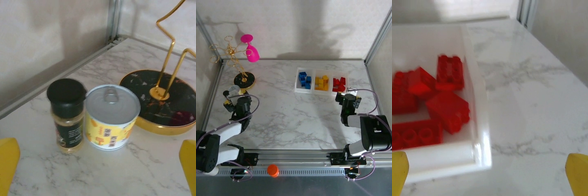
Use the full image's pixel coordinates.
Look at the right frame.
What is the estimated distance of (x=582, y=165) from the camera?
79mm

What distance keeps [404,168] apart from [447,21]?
411 millimetres

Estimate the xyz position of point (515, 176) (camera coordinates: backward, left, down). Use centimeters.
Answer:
(-16.6, -2.6, 8.1)

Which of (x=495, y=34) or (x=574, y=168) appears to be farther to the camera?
(x=495, y=34)

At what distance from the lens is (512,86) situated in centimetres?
25.7

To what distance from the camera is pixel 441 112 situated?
6.84 inches

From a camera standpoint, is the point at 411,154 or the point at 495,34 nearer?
the point at 411,154

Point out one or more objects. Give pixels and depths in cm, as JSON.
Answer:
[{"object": "red bricks", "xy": [444, 108], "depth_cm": 17.8}, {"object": "tray", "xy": [479, 123], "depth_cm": 13.3}]

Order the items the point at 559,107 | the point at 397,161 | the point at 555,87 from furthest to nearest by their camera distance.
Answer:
the point at 555,87 > the point at 559,107 > the point at 397,161

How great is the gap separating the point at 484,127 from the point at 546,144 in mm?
98

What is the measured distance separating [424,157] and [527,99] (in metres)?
0.16

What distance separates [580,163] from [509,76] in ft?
0.68

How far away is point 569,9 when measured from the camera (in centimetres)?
33.5

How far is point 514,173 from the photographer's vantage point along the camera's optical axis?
0.551 feet

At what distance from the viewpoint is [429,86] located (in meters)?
0.19

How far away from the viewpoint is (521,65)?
297 mm

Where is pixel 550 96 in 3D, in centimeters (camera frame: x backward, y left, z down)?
(-24.8, -9.3, -0.2)

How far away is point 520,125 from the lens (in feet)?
0.69
